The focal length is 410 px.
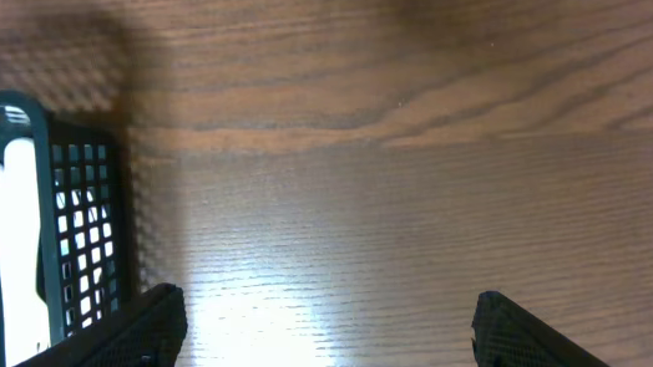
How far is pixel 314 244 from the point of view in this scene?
0.271 meters

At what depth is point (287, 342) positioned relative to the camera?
27.8 centimetres

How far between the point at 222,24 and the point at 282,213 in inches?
5.13

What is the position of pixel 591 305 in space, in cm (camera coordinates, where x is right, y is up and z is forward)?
(17.3, -8.0, 26.5)

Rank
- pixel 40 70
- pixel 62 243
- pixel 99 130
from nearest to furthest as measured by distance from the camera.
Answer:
pixel 62 243 < pixel 99 130 < pixel 40 70

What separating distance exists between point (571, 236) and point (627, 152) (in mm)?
64

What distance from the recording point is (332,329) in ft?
0.904

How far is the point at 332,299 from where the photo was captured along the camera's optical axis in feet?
0.898

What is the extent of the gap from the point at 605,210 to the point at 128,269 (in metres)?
0.318

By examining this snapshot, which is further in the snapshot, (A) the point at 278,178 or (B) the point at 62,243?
(A) the point at 278,178

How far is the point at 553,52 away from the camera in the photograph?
251mm

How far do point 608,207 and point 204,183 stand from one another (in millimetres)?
264

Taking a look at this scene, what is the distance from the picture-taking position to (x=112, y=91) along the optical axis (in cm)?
26.9

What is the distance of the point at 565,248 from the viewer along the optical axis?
0.262m

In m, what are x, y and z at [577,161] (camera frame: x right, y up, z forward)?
(0.161, 0.014, 0.257)

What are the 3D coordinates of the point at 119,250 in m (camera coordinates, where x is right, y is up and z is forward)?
(-0.136, -0.044, 0.265)

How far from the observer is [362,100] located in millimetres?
260

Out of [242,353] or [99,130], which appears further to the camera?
[242,353]

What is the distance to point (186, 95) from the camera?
266mm

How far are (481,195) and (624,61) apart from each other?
0.401ft

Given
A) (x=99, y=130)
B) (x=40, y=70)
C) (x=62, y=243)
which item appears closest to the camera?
(x=62, y=243)

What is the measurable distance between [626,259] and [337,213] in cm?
18.9

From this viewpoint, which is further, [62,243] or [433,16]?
[433,16]
